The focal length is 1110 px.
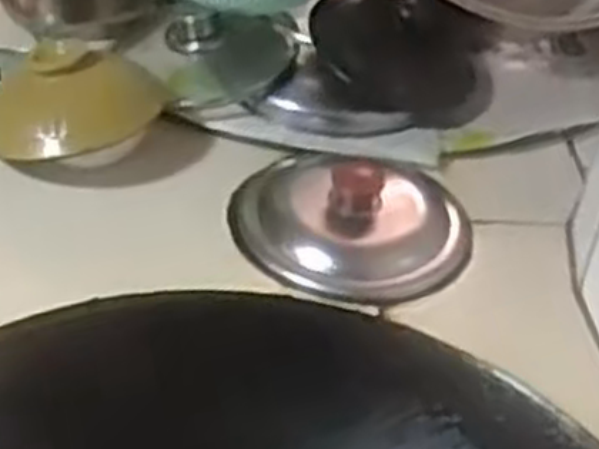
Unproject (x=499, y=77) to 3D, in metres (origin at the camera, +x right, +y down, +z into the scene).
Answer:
(0.189, -0.139, 1.069)

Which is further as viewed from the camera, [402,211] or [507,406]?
[402,211]

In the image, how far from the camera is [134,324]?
795 mm

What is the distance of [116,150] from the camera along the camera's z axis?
86.7 cm

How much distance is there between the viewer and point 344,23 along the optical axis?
946mm

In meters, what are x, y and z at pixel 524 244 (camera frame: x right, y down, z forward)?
(0.199, 0.018, 1.005)

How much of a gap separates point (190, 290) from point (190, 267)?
0.070 feet

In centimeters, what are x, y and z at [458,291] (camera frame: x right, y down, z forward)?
(14.8, 6.2, 104.7)

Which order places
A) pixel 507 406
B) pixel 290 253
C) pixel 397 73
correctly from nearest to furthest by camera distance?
pixel 507 406 < pixel 290 253 < pixel 397 73

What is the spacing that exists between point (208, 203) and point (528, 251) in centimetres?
29.9

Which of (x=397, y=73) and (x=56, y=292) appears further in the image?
(x=397, y=73)

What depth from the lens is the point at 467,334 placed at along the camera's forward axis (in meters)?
1.04

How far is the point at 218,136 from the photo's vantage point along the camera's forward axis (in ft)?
3.14

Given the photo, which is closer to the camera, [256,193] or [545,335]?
[256,193]

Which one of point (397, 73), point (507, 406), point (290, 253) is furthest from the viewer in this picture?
point (397, 73)

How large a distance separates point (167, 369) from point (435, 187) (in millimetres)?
271

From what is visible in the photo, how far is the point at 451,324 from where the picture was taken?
1.05 meters

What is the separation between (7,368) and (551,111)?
533 mm

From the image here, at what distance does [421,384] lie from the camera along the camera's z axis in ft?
2.60

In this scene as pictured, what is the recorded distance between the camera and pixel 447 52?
0.96 metres

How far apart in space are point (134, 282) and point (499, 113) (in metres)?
0.39

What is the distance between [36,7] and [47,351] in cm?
39.2

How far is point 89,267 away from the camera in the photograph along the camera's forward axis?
2.665 feet
